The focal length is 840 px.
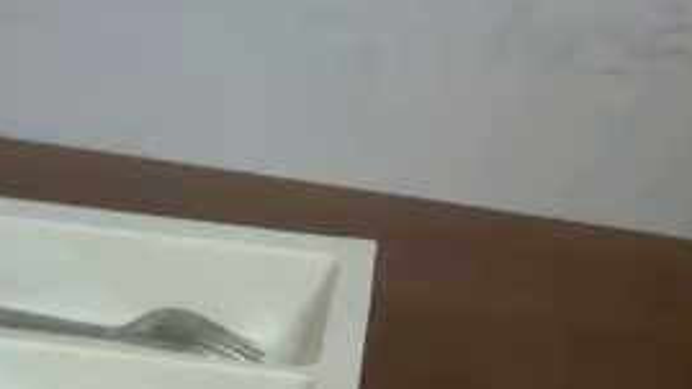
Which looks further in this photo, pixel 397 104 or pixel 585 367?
pixel 397 104

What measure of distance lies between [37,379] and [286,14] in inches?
13.26

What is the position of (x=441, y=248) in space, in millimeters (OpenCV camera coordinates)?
(66, 37, 564)

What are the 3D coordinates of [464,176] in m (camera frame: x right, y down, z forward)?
(0.090, -0.013, 0.624)

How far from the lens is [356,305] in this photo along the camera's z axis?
382mm

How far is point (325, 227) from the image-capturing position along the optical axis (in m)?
0.574

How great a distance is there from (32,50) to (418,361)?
38.6cm

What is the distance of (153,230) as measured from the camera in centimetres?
43.5

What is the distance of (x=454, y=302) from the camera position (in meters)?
0.498

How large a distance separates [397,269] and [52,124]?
302 millimetres

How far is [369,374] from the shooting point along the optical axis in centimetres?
41.9

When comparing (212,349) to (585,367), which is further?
(585,367)

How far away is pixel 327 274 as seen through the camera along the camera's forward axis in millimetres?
422

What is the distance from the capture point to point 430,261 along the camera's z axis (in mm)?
542

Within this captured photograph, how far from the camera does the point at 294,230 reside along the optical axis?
0.569 meters

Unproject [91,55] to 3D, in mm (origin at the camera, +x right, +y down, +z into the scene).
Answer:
(-181, -98, 635)

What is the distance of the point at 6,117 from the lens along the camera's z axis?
0.665 metres

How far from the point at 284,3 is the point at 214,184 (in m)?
0.137

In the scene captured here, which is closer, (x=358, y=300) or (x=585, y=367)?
(x=358, y=300)

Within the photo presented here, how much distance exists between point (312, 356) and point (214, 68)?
12.36 inches

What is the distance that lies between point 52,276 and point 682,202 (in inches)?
17.08

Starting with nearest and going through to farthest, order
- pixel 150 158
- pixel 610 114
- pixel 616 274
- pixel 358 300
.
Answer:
1. pixel 358 300
2. pixel 616 274
3. pixel 610 114
4. pixel 150 158

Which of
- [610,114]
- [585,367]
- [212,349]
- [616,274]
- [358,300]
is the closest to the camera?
[358,300]
